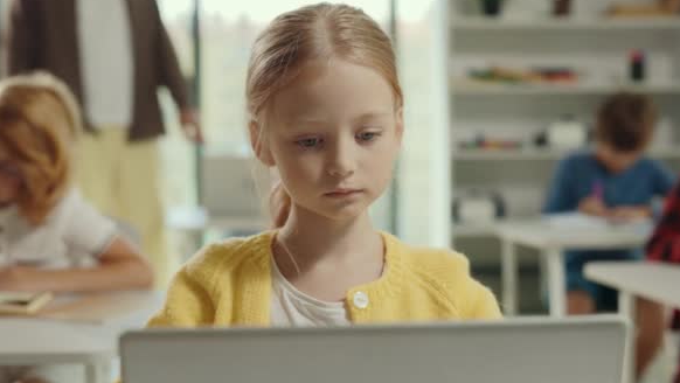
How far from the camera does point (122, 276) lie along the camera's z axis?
5.76 feet

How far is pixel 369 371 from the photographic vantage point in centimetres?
56

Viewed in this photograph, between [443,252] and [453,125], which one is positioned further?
[453,125]

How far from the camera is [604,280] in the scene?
206 centimetres

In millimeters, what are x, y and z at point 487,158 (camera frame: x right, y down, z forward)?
(905, -204, 5064)

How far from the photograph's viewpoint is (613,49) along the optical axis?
5.22 meters

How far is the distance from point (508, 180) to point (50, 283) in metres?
3.90

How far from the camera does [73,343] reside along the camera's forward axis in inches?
48.1

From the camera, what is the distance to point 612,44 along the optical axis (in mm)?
5221

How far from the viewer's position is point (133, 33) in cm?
376

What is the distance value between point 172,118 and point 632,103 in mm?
3197

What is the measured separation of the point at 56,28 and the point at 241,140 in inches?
78.9

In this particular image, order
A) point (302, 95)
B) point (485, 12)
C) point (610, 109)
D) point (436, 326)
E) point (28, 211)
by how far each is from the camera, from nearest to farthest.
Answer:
point (436, 326) < point (302, 95) < point (28, 211) < point (610, 109) < point (485, 12)

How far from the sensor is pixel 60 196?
1870 millimetres

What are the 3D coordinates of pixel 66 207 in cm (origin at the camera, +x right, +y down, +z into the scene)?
(-63, 4, 189)

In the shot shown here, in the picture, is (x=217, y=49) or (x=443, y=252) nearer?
(x=443, y=252)

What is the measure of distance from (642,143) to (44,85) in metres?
2.34

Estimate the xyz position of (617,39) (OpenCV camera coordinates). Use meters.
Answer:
(1.75, -0.96, 5.21)

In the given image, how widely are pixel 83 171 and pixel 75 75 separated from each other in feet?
1.53

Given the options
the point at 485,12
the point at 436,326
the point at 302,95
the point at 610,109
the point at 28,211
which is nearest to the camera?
the point at 436,326

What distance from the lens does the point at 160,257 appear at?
388 cm

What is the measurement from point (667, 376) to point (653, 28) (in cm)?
266

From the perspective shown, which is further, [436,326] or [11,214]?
[11,214]
